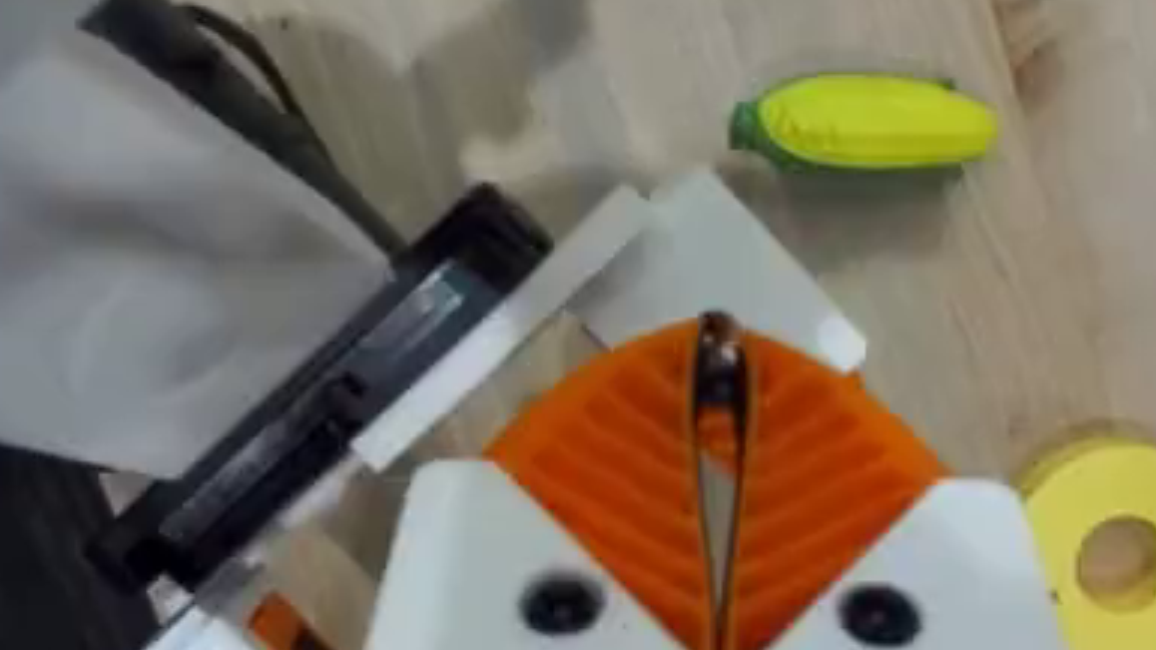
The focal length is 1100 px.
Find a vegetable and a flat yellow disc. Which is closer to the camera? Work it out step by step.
Vegetable: at (869, 121), depth ≈ 36.1 cm
Flat yellow disc: at (1124, 552), depth ≈ 41.2 cm
Compare the depths: 36.1 < 41.2
Closer to the camera: vegetable
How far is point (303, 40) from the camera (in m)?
0.38
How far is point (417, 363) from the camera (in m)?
0.20
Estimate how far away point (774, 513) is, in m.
0.16
